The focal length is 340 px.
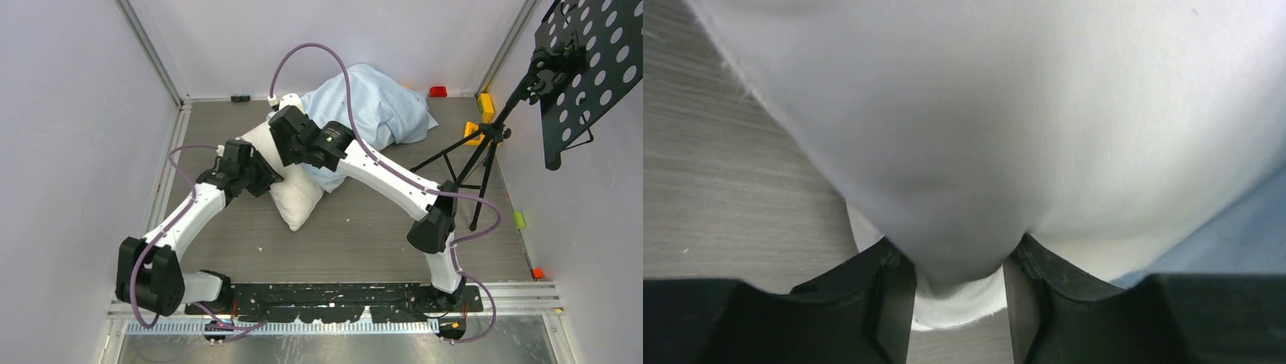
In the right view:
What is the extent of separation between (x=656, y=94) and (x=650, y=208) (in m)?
0.060

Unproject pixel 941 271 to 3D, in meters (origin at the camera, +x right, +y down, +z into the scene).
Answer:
(-0.009, 0.034, 0.128)

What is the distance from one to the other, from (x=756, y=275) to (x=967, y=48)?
200 millimetres

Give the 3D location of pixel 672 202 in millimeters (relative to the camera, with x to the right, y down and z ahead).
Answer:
(-157, 11, 182)

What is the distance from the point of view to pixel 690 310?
33mm

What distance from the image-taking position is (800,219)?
0.736 ft

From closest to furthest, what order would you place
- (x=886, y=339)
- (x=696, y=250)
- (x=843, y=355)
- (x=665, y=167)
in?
(x=843, y=355), (x=886, y=339), (x=665, y=167), (x=696, y=250)

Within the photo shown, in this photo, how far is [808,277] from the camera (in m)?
0.242

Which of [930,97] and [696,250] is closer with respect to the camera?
[930,97]

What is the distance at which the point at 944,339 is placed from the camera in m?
0.356

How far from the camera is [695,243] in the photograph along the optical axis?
0.194 meters

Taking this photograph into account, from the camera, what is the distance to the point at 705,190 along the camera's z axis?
0.618 feet

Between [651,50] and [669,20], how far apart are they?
0.054 ft

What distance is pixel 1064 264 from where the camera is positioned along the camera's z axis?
92 mm

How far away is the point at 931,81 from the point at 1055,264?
2.97 inches

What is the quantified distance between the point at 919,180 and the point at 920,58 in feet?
0.145

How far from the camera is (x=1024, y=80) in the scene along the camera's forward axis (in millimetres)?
126

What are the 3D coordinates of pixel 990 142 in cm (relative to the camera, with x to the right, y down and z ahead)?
(1.0, -1.5, 12.8)

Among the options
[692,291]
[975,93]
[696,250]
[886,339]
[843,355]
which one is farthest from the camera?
[696,250]

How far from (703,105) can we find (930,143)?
133 millimetres

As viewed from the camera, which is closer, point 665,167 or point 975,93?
point 975,93

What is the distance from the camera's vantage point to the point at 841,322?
0.197 ft

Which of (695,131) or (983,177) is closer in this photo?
(983,177)
